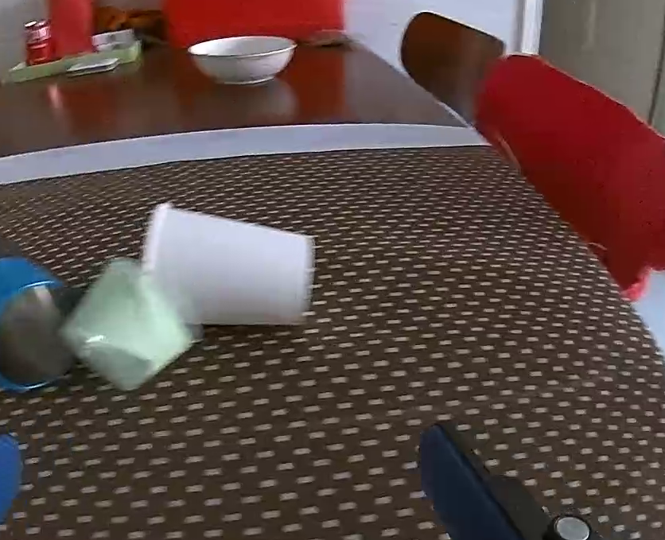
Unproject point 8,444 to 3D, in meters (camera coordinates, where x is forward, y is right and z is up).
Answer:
(0.090, -0.073, -0.041)

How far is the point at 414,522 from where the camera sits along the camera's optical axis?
20.4cm

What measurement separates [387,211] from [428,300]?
11.9 cm

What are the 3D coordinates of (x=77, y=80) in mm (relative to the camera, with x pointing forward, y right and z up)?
(832, -488, 390)

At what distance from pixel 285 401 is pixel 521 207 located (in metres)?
0.31

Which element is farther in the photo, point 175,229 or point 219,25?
point 219,25

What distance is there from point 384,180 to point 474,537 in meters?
0.41

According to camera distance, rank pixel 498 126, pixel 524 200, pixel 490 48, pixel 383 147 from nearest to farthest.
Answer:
1. pixel 524 200
2. pixel 383 147
3. pixel 498 126
4. pixel 490 48

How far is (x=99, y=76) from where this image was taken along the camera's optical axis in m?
0.84

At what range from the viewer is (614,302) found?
0.34m

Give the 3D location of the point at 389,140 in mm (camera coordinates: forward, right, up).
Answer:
(552, 69, 148)

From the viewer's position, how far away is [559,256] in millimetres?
384

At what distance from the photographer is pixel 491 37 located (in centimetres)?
86.8

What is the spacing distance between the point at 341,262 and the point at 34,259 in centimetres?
24.7

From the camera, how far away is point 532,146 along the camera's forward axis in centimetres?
66.8

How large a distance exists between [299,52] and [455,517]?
39.78 inches

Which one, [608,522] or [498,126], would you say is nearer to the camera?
[608,522]

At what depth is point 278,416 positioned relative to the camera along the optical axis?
9.79 inches

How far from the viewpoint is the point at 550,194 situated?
62.4 centimetres

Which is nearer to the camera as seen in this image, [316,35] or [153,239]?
[153,239]

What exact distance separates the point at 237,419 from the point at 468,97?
2.639ft

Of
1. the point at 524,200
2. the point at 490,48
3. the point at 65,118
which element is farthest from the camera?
the point at 490,48

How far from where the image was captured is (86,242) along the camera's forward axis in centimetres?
36.6
